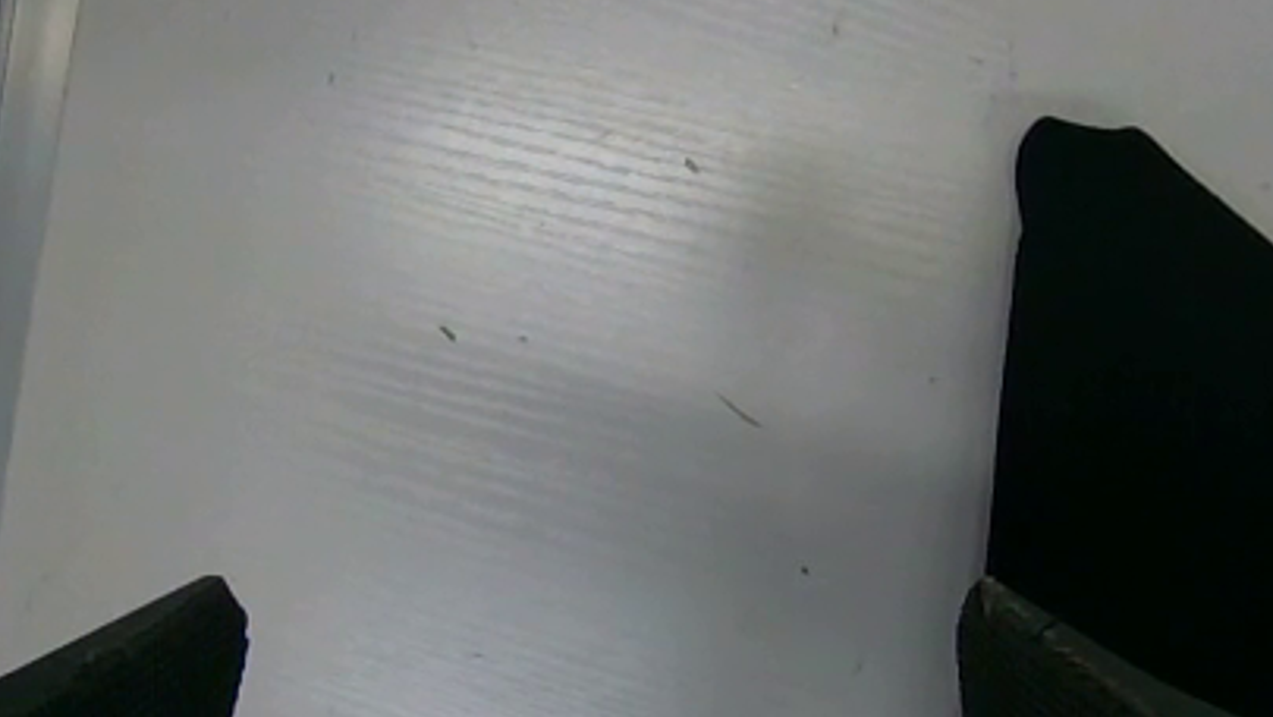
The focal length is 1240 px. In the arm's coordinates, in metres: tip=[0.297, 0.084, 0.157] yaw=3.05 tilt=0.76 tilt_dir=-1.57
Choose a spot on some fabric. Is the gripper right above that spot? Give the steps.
Fabric: at (1239, 492)
Spot straight below the gripper: (673, 451)
Offset right in the image: about 0.130 m
Offset up in the image: about -0.007 m
Image right, in the arm's axes = (cos(yaw), sin(yaw)) = (cos(3.05), sin(3.05)) = (-0.996, 0.091)
Image up, in the arm's axes = (-sin(yaw), cos(yaw)) = (-0.091, -0.996)
Move = offset right * image right + offset up * image up = 0.130 * (-0.996, 0.091) + (-0.007) * (-0.091, -0.996) = (-0.129, 0.019) m
Goal = tip + move = (0.297, 0.084) + (-0.129, 0.019) = (0.168, 0.103) m
Length of the move = sqrt((-0.129)^2 + 0.019^2) = 0.130 m
Lined up (within 0.02 m)? 0.130 >= 0.02, so no
